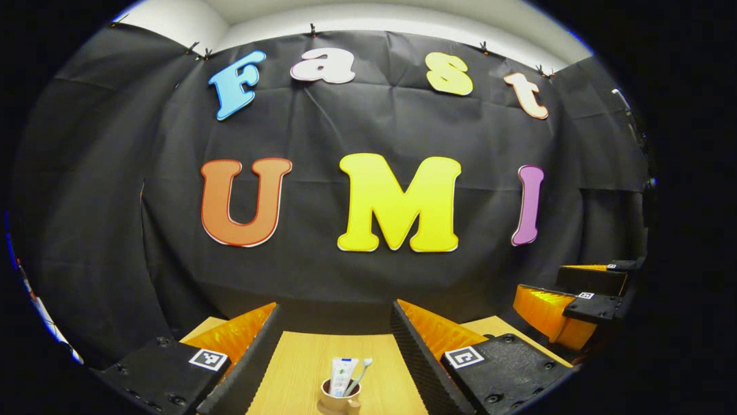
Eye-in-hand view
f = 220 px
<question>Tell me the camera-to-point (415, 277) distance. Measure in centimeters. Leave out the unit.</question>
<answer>55.4</answer>
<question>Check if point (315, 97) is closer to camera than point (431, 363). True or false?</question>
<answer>false</answer>
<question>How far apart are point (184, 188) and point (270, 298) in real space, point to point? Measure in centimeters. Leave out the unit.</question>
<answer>47.3</answer>
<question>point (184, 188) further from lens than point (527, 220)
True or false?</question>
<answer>false</answer>
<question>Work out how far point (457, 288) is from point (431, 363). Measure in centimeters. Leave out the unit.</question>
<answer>58.5</answer>
